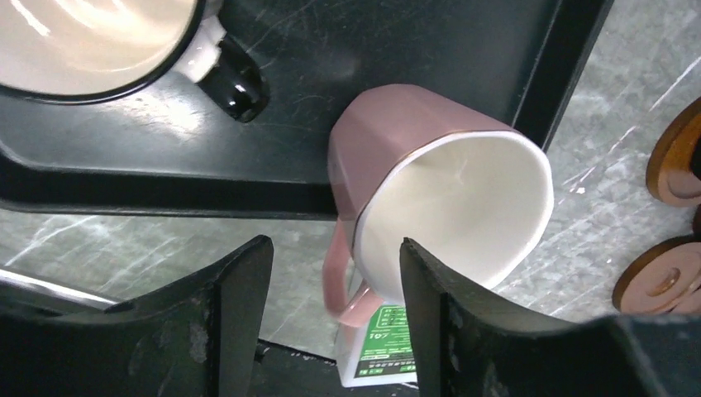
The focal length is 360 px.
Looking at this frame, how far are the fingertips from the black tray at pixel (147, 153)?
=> 134 millimeters.
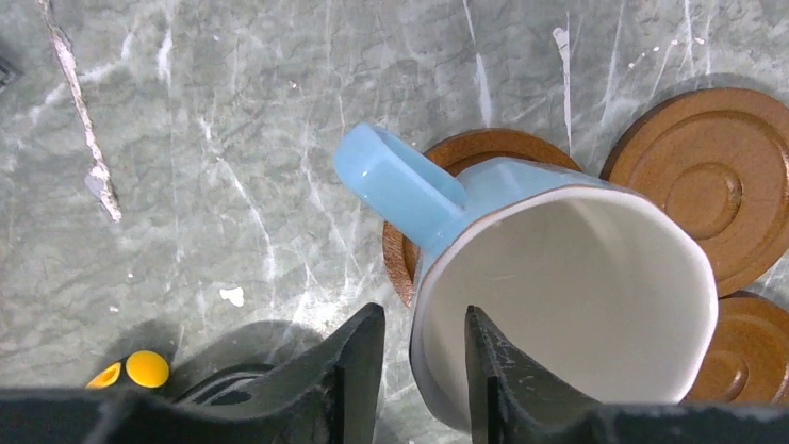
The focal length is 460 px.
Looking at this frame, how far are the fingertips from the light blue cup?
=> 75 millimeters.
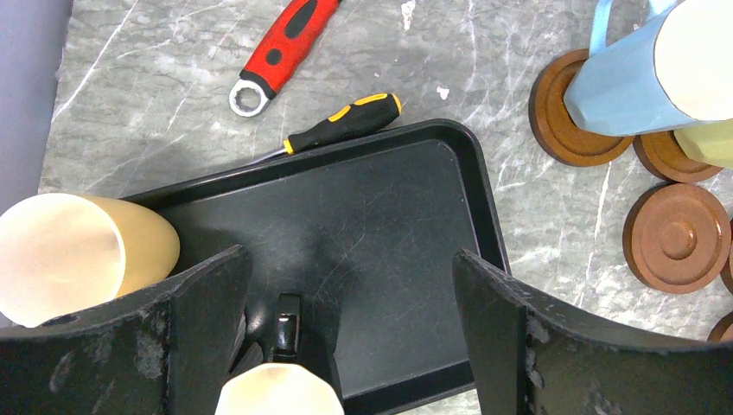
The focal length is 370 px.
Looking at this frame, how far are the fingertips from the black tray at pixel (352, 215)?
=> 189 millimeters.
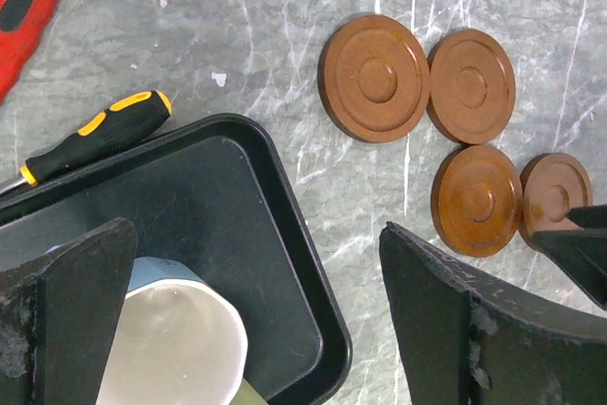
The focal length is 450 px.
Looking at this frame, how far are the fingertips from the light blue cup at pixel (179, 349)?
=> 170 millimeters.
